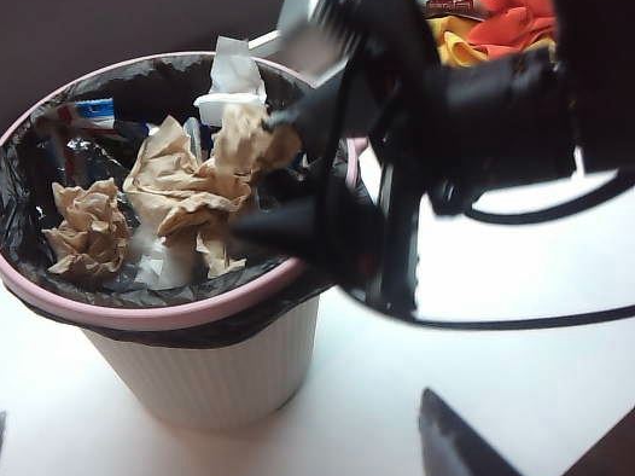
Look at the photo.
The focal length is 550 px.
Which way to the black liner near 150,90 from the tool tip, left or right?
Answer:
Left
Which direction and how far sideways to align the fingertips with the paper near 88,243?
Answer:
9.2 cm to the left
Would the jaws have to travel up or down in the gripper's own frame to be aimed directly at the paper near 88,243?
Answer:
Down
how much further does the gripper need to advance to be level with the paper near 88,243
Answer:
20.0 cm
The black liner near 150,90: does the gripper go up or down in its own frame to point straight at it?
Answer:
Down
